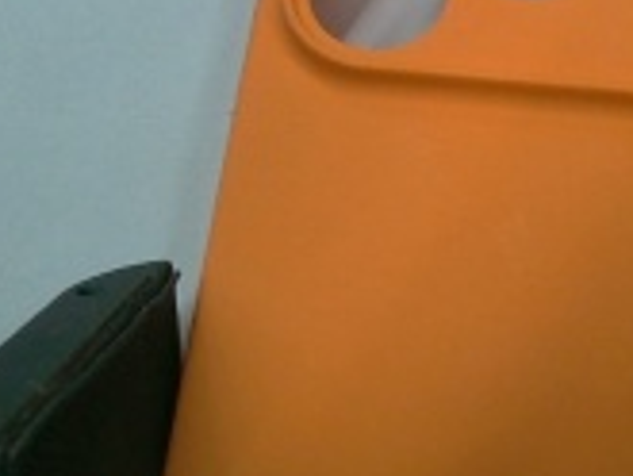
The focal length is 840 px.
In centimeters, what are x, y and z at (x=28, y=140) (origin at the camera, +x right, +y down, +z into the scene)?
(-3.9, -1.3, 12.1)

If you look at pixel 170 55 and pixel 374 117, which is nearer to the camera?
pixel 374 117

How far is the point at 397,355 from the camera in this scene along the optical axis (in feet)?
0.275

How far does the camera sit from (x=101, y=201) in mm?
116

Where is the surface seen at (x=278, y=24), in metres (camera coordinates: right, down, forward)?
(-0.004, -0.024, 0.097)

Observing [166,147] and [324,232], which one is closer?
[324,232]

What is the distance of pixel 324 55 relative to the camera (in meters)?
0.093

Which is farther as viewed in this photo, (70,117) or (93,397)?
(70,117)

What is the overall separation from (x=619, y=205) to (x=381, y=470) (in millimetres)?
37

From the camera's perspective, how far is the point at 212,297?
0.089m

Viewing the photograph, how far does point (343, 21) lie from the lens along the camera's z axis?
4.27 inches

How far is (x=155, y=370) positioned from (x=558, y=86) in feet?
0.172

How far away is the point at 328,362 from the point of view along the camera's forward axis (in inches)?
3.33

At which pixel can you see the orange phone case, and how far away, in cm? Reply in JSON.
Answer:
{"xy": [512, 355], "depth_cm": 8.2}

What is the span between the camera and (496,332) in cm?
8.3

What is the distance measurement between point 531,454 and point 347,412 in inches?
0.73

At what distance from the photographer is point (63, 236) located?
115 millimetres

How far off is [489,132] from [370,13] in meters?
0.028
